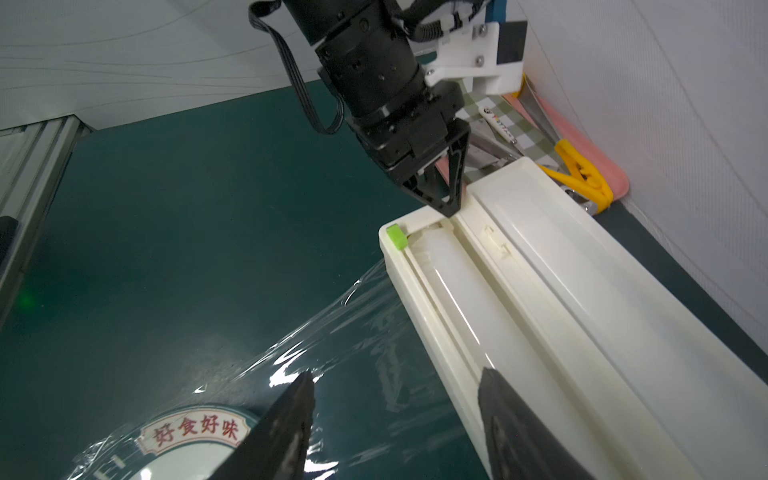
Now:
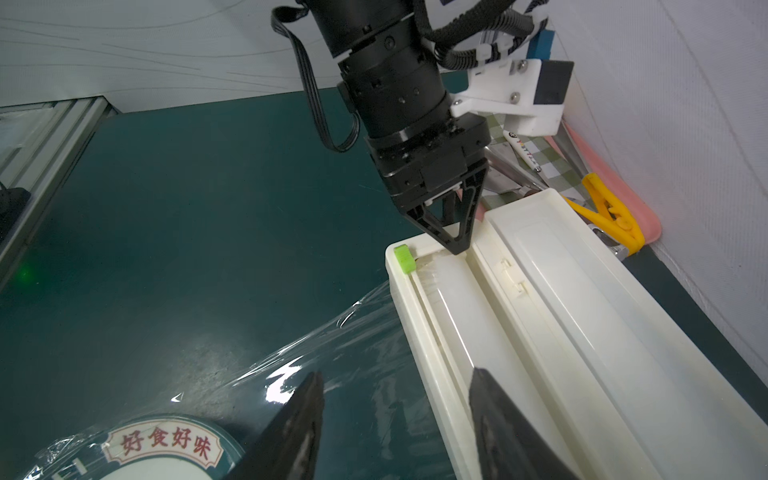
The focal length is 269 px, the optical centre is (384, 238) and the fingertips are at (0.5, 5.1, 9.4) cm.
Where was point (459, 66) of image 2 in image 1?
[427, 38]
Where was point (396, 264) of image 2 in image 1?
[390, 243]
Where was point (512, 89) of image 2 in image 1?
[476, 53]
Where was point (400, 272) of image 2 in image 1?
[394, 249]
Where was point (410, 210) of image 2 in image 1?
[405, 181]
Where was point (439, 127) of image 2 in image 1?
[417, 98]
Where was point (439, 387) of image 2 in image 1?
[440, 344]
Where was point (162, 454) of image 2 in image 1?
[193, 441]
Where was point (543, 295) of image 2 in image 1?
[523, 254]
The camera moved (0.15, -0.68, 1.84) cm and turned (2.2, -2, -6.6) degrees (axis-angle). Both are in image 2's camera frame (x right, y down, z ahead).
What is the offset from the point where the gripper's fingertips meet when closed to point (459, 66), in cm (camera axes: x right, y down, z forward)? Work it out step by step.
In image 1: (427, 38)
Lens distortion: small
Corrected for the turn = (427, 38) rotated by (-2.2, 2, 6.6) degrees = (457, 59)
Shift in y = 59 - 66 = -7 px, too small to triangulate
Estimated depth ≈ 14.6 cm
Right of the camera ≈ 4.1 cm
Down from the camera ≈ -8.7 cm
From the fingertips = (right, down, depth) - fingertips = (4.1, -8.7, 14.6) - (0.5, 5.1, 9.4) = (3.6, -13.8, 5.2) cm
Would the fingertips close on that exact spot? no
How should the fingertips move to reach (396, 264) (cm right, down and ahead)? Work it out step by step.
In image 1: (390, 243)
Lens distortion: small, but non-square pixels can throw off triangulation
Estimated depth ≈ 23.4 cm
Right of the camera = (x - centre x) × depth / focal length = (396 - 384) × 23.4 / 269 = 1.0 cm
Down from the camera = (y - centre y) × depth / focal length = (264 - 238) × 23.4 / 269 = 2.3 cm
From the fingertips = (right, down, depth) - fingertips = (1.0, 2.3, 23.4) - (0.5, 5.1, 9.4) = (0.5, -2.8, 14.0) cm
Would the fingertips close on that exact spot? no
